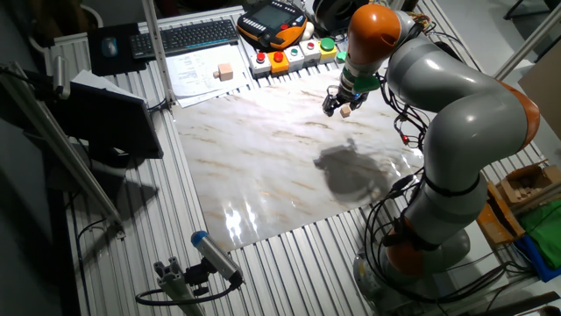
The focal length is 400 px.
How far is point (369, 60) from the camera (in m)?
1.028
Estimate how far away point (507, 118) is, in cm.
70.5
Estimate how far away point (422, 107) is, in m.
0.867
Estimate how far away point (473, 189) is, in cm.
79.2
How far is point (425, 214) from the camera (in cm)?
89.3
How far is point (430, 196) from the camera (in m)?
0.863
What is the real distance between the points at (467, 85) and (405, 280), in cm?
49.7
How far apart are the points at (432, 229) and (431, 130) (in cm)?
26.2
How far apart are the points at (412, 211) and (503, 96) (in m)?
0.329
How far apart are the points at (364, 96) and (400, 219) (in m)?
0.470
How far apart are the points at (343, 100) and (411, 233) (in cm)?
49.6
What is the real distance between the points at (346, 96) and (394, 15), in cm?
29.7
